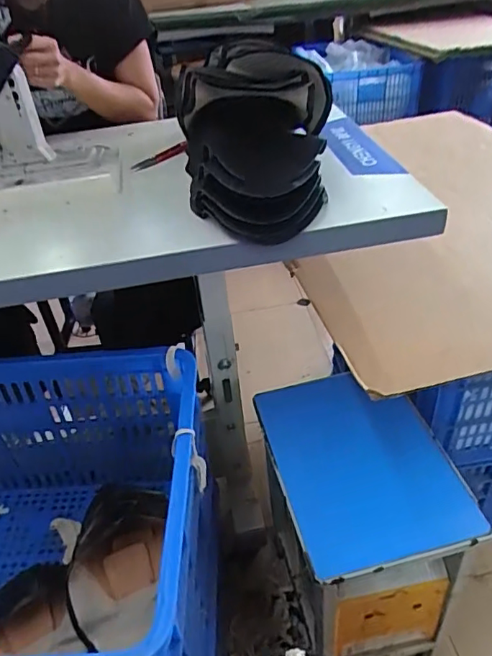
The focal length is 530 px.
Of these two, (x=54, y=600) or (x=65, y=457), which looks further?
(x=65, y=457)

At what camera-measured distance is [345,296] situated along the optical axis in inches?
32.64

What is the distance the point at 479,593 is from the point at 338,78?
168.1 centimetres

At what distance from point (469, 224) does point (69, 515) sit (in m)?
0.86

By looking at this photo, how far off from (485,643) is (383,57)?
190.0cm

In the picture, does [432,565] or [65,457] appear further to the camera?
[65,457]

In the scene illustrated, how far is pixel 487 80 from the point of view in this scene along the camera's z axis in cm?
198.4

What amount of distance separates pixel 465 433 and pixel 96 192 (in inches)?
27.48

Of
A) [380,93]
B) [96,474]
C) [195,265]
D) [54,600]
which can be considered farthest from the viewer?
[380,93]

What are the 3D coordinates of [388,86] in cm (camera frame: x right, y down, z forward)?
(51.3, -87.2, 189.9)

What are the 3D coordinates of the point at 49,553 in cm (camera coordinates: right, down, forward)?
(-31.3, 35.9, 83.7)

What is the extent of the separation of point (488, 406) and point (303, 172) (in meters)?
0.50

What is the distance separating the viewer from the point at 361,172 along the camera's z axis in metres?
0.77

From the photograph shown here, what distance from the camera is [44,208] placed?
769mm

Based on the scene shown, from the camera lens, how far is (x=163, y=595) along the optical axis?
0.49 metres

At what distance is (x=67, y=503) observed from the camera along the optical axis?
2.947ft

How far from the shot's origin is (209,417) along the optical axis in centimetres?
97.7

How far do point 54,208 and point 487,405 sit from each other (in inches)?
28.88

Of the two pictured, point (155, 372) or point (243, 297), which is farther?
point (243, 297)

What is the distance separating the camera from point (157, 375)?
30.12 inches

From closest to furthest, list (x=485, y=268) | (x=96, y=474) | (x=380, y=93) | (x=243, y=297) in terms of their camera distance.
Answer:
(x=485, y=268), (x=96, y=474), (x=243, y=297), (x=380, y=93)

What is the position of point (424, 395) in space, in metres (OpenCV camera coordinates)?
(0.286, 0.108, 0.845)

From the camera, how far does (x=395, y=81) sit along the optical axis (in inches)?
74.35
